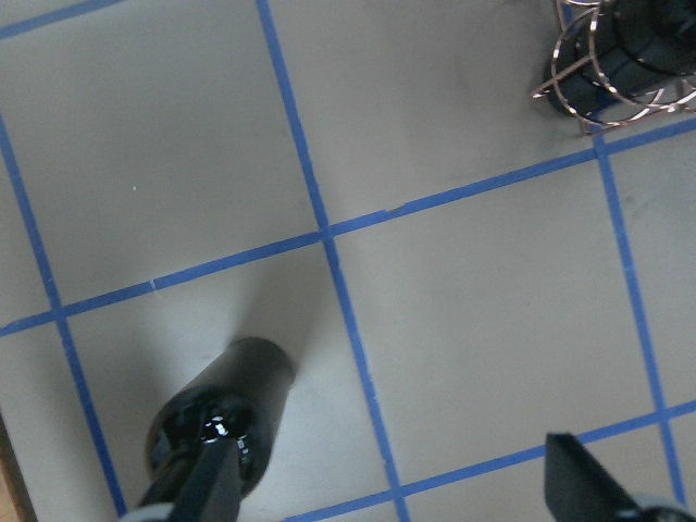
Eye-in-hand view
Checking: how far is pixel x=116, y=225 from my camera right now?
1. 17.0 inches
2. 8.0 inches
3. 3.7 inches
1
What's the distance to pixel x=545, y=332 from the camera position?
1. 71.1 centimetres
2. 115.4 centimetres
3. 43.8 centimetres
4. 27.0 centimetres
3
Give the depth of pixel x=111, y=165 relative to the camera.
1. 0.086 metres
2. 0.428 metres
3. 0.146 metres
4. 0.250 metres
2
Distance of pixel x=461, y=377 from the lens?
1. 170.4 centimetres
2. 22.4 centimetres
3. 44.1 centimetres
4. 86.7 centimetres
3
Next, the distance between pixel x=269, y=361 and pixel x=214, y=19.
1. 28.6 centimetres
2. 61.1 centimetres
1
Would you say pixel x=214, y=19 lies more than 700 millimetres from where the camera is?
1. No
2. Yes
1
